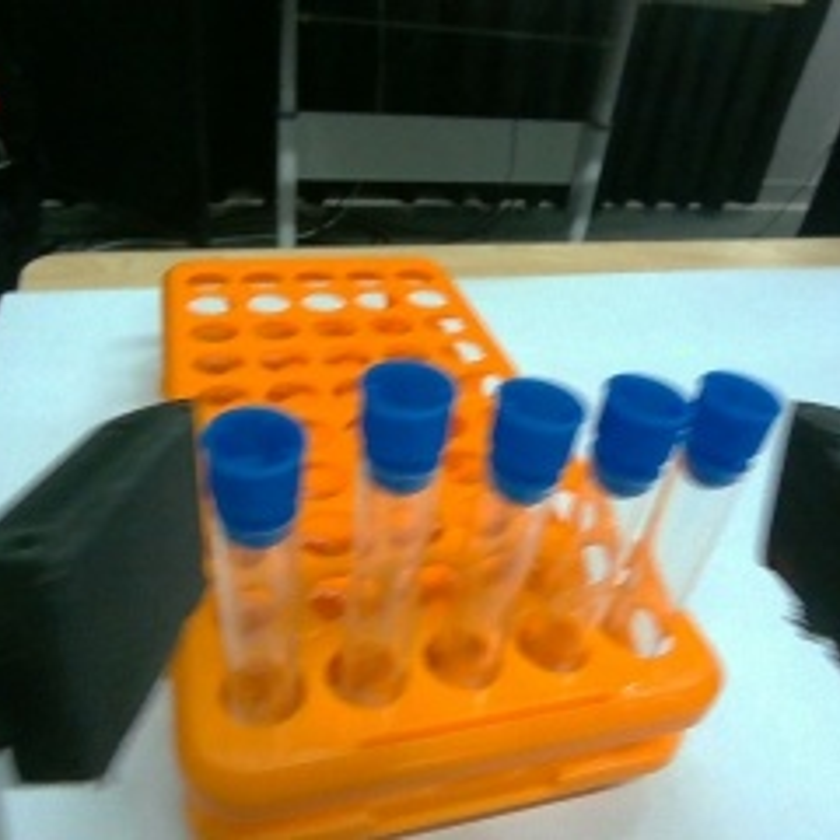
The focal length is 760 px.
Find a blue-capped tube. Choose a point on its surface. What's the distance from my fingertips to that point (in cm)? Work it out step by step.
Where the fingertips would meet: at (481, 472), depth: about 11.4 cm
Blue-capped tube: at (407, 390), depth: about 12.7 cm
Ahead = object depth - fingertip depth = 12.7 - 11.4 = 1.3 cm
Right of the fingertips: about -1.1 cm
Down from the fingertips: about -1.3 cm
Total distance = sqrt(ahead^2 + right^2 + down^2) = sqrt(1.3^2 + (-1.1)^2 + (-1.3)^2) = 2.1 cm
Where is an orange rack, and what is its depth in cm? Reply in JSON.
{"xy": [278, 323], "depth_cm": 29.6}
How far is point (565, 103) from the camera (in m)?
2.068
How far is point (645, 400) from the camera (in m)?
0.141
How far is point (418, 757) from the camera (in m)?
0.158
